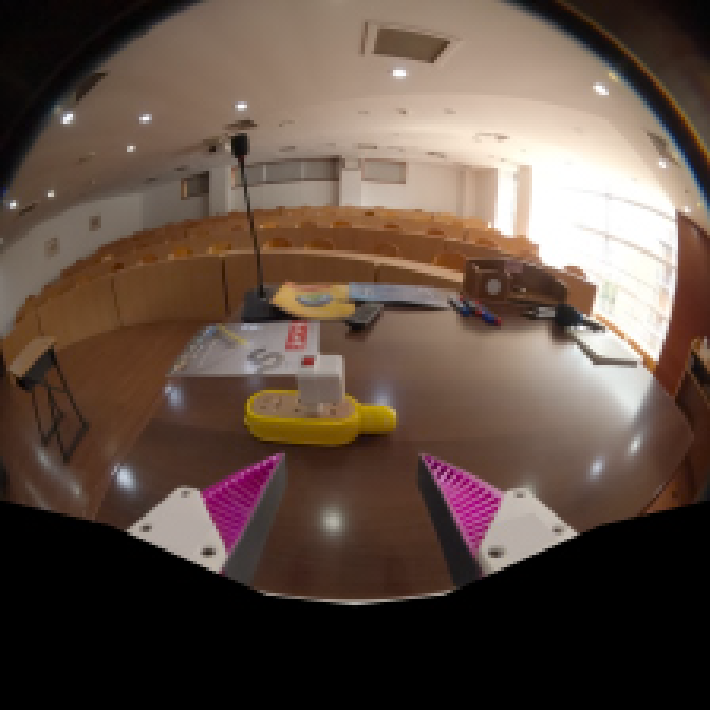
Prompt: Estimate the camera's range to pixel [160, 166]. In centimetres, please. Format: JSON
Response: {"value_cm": 330.4}

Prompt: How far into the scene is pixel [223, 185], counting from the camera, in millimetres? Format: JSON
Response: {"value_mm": 5848}

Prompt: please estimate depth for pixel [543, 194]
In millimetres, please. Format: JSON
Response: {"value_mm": 4048}

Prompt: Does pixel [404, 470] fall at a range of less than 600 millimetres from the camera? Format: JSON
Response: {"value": true}

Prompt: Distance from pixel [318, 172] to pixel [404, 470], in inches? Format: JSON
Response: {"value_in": 301.4}

